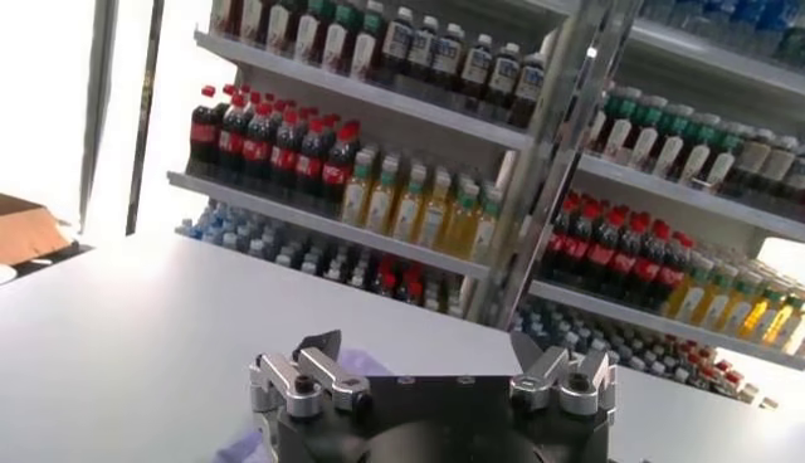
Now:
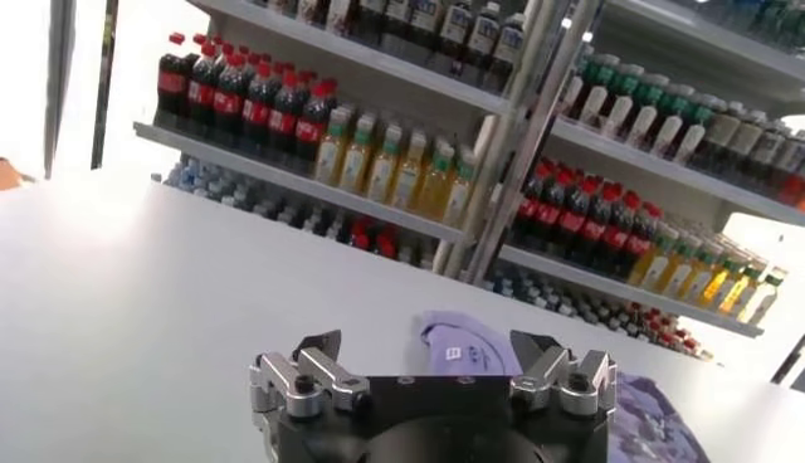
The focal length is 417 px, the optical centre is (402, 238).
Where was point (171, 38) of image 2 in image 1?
[204, 91]
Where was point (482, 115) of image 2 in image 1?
[502, 151]
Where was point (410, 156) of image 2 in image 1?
[435, 195]
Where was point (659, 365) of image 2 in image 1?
[713, 415]
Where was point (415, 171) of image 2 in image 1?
[441, 210]
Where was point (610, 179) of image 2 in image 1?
[637, 209]
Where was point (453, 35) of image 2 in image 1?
[474, 77]
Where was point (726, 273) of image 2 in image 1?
[766, 303]
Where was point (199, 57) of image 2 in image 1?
[228, 107]
